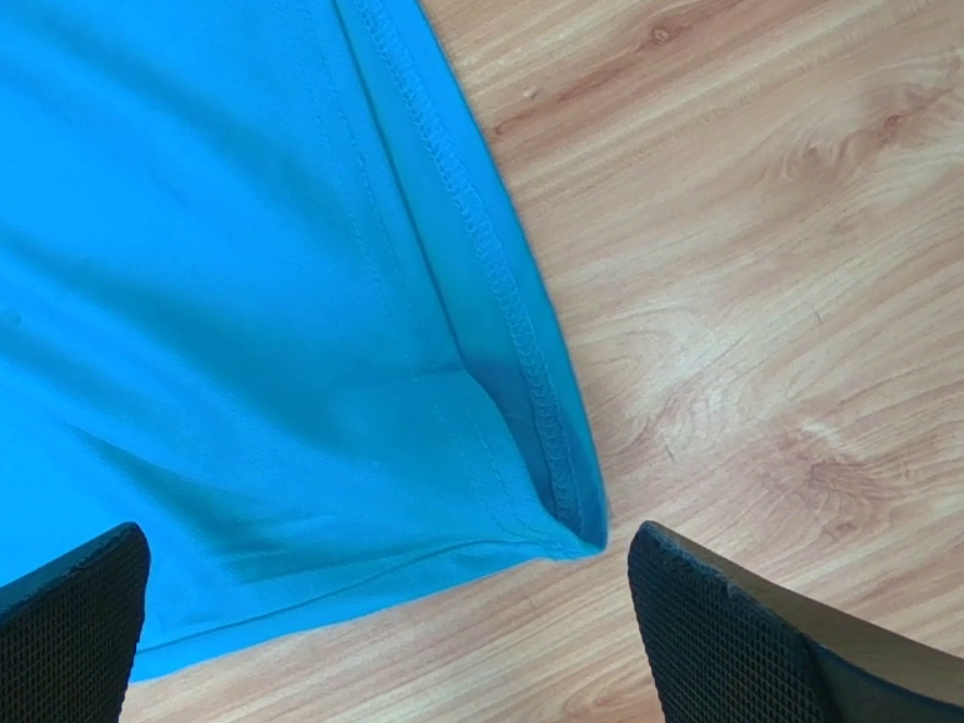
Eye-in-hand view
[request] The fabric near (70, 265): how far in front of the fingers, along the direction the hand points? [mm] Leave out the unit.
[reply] 141
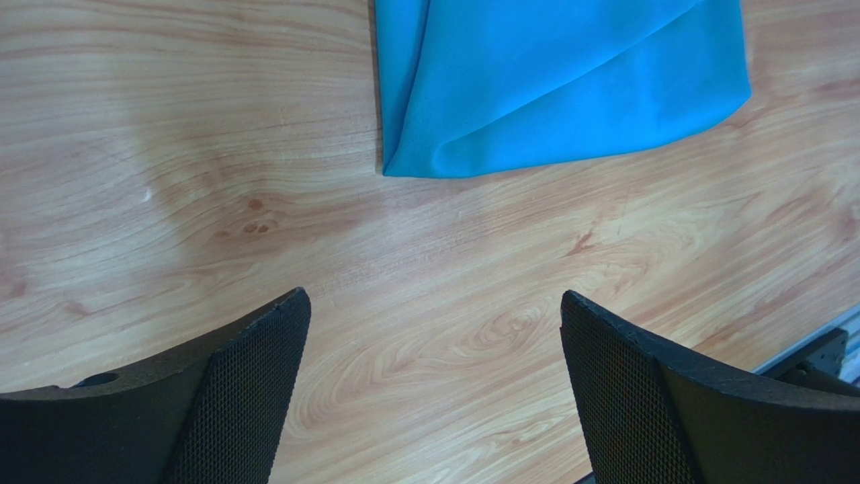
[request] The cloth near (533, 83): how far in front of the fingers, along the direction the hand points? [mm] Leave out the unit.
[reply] 110
